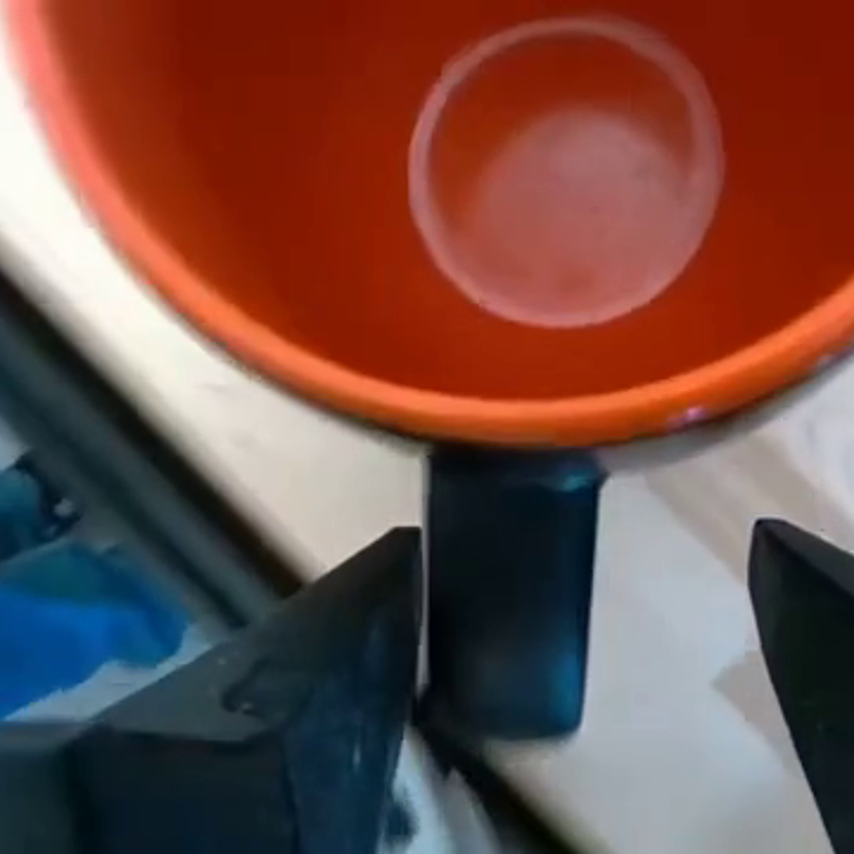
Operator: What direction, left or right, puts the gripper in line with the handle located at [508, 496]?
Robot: It's left for the handle located at [508, 496].
